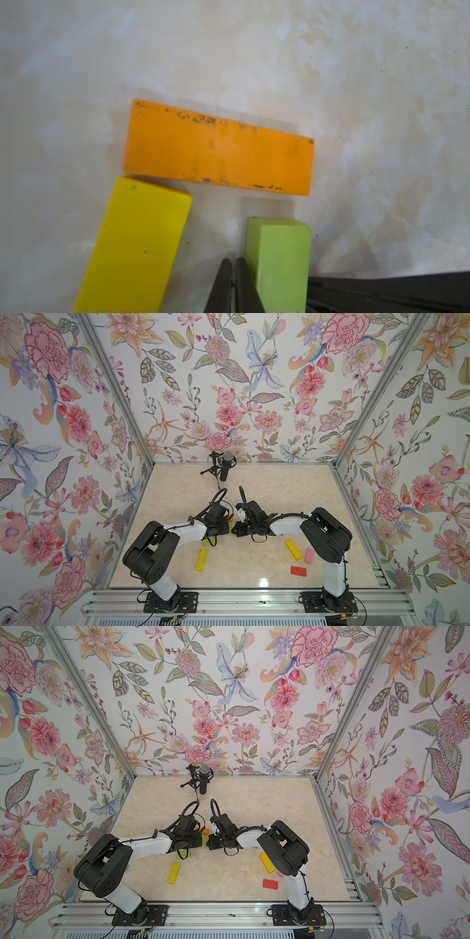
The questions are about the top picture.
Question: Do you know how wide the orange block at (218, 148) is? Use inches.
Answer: 1 inch

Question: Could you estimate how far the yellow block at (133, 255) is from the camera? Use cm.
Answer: 7 centimeters

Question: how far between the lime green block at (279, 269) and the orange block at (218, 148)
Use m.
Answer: 0.06 meters

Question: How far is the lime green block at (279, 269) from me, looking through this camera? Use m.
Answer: 0.09 meters

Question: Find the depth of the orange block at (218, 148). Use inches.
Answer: 3 inches

